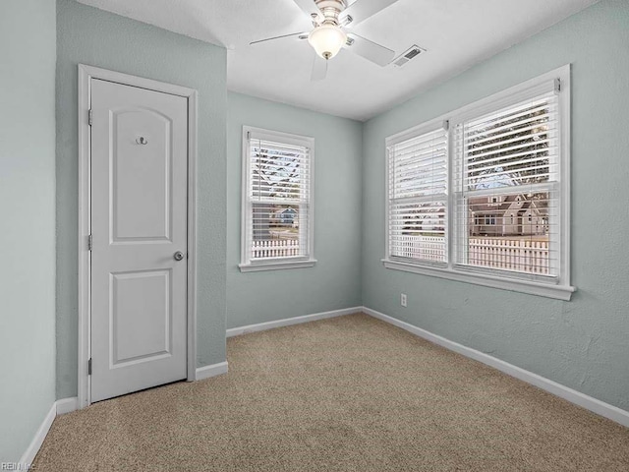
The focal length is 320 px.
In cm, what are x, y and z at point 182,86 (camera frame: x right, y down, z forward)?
(-96, -109, 235)

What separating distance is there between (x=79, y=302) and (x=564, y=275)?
3168 mm

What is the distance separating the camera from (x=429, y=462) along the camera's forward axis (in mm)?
1597

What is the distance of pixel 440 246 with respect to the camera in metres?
3.20

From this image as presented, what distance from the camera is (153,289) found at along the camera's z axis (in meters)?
2.26

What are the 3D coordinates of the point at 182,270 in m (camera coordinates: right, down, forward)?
(-0.96, 0.25, 2.36)

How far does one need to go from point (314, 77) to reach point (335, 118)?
1.68 meters

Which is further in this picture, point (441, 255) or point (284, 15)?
point (441, 255)

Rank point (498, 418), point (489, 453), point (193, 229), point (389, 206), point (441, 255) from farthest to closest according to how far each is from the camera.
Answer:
point (389, 206) → point (441, 255) → point (193, 229) → point (498, 418) → point (489, 453)

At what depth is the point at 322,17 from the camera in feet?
6.39

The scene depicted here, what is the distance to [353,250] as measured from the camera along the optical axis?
13.8 feet

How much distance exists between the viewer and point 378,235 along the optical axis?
398cm

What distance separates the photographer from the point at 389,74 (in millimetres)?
2945

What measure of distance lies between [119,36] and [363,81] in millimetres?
1992

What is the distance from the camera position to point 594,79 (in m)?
2.04

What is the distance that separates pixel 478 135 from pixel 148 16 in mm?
2651

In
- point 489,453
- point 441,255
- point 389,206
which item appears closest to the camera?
point 489,453

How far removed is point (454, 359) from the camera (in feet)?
9.22

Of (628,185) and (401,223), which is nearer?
(628,185)

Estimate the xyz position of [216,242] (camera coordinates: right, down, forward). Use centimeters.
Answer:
(-76, 5, 251)

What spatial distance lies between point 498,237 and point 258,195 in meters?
2.30

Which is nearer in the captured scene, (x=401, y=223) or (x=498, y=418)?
(x=498, y=418)

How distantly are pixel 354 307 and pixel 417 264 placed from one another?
116cm
